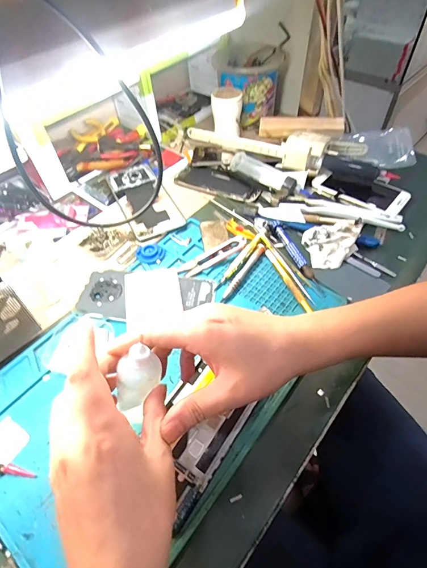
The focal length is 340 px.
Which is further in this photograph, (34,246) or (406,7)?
(406,7)

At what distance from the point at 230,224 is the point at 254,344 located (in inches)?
10.96

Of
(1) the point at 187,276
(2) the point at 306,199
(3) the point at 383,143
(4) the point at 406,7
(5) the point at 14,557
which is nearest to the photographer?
(5) the point at 14,557

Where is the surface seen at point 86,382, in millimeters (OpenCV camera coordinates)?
(-77, 60, 204)

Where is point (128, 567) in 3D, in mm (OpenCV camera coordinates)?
(-44, 148, 175)

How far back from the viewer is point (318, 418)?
1.031 ft

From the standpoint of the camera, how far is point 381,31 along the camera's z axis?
3.419 ft

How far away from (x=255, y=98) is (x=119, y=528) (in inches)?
25.27

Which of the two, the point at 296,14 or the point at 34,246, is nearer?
the point at 34,246

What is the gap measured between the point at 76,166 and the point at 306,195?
1.239 ft

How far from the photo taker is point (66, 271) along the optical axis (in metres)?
0.443

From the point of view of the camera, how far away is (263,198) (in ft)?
1.736

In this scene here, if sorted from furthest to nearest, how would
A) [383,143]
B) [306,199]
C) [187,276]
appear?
1. [383,143]
2. [306,199]
3. [187,276]

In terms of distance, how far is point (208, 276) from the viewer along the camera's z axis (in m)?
0.427

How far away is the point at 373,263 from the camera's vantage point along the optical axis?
0.427m

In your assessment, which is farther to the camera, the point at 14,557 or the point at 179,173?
the point at 179,173

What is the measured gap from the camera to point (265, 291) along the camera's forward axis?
41.0 cm

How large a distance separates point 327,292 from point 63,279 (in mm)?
334

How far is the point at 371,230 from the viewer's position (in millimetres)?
474

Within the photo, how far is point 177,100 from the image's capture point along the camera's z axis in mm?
711

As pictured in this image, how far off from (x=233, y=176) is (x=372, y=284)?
0.281 metres

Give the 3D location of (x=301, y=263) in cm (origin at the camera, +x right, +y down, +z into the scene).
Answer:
(11.2, -2.6, 42.4)

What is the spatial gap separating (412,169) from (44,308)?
555 mm
